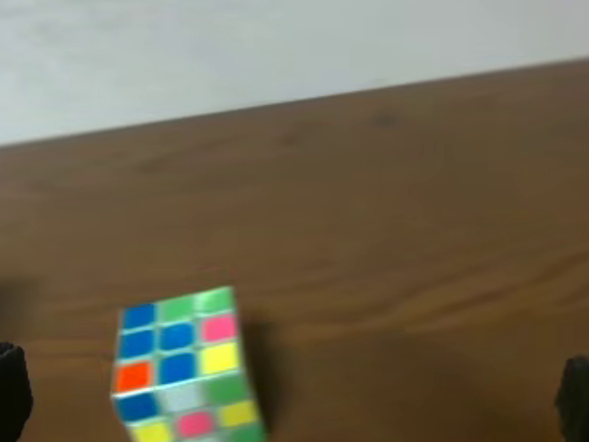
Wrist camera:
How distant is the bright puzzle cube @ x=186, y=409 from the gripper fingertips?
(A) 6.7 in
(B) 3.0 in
(A) 6.7 in
